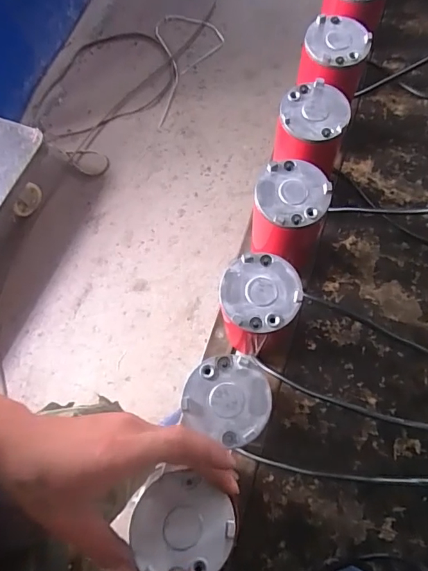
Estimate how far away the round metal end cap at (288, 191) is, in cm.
43.6
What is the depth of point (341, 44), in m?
0.499
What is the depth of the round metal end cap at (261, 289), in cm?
39.9
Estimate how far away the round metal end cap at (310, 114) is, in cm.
47.1
